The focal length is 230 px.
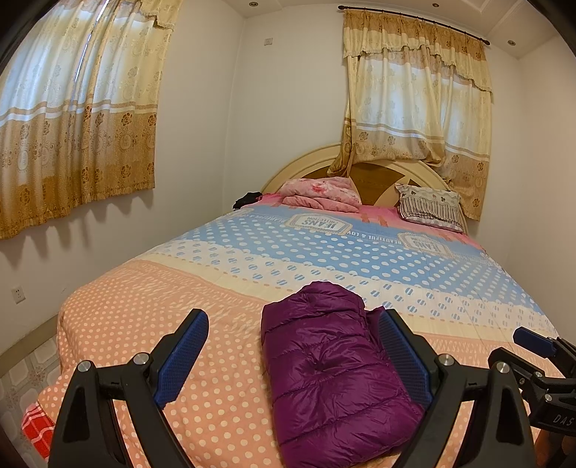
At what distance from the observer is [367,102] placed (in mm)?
1644

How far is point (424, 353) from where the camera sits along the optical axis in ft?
0.226

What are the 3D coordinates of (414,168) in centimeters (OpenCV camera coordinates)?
(105.3, -56.1, 166.6)

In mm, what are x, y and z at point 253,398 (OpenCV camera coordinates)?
(-53, 246, 278)

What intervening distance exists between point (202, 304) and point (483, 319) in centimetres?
78.2

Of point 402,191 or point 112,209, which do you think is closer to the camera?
point 112,209

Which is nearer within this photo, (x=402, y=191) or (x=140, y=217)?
(x=140, y=217)

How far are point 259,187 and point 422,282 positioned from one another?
1832mm

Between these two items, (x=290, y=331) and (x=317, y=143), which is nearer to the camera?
(x=290, y=331)

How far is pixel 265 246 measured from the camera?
849 mm

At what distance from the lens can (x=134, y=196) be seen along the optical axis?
1338 mm

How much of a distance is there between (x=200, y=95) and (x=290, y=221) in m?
1.486

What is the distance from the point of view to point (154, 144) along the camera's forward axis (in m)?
1.330

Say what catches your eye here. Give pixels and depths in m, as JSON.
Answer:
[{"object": "folded pink quilt", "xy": [319, 194], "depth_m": 1.541}, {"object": "headboard", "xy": [375, 174], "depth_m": 1.798}, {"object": "bed", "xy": [141, 307], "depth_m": 0.426}, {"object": "striped pillow", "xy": [431, 207], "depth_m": 1.514}]

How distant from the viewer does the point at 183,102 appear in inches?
59.64

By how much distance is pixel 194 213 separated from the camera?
2012mm

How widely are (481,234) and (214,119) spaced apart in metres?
2.762

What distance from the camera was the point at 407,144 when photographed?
161.2 centimetres
